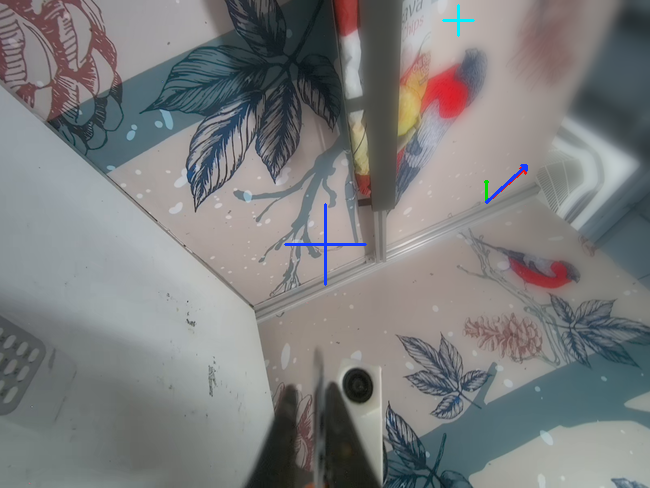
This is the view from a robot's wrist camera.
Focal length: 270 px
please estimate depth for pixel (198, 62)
350 millimeters
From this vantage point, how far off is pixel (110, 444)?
239 millimeters
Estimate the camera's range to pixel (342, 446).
68 millimeters
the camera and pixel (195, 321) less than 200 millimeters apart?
No
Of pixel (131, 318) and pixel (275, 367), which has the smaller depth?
Pixel (131, 318)
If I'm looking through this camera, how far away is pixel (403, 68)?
338 millimeters
